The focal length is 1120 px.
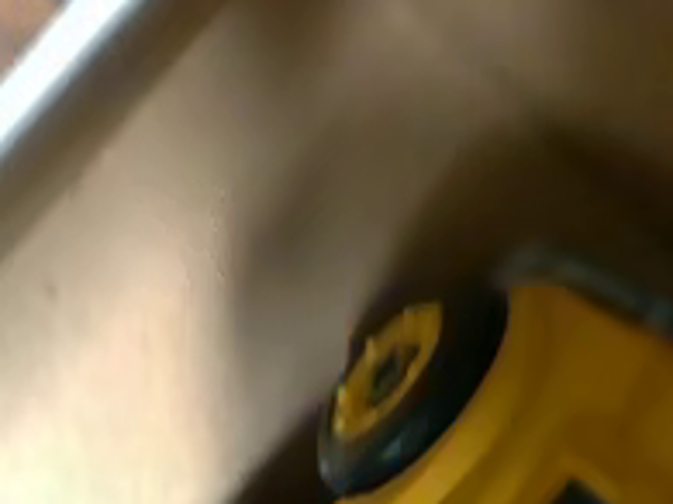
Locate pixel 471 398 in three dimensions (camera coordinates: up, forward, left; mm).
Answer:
(-16, 129, -15)

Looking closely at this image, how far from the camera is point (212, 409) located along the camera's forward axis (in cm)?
17.5

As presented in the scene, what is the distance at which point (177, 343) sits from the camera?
0.173 meters

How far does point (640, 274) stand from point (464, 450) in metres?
0.071

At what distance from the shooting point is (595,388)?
127mm

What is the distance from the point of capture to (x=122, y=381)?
172 mm

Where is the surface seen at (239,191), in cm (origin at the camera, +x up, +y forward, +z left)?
(0.9, 17.4, 1.5)

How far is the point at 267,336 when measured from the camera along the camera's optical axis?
176mm

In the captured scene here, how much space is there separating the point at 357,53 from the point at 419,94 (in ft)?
0.039

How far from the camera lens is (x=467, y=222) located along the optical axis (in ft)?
0.592

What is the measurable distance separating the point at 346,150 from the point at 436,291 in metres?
0.027

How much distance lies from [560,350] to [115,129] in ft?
0.255

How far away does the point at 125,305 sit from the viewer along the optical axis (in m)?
0.172

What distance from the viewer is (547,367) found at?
0.419 feet

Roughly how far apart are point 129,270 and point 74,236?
0.033 ft

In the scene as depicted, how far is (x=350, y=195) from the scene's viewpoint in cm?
17.7

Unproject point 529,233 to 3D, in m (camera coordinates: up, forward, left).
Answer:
(0.003, 0.182, -0.030)

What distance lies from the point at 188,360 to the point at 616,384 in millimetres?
71
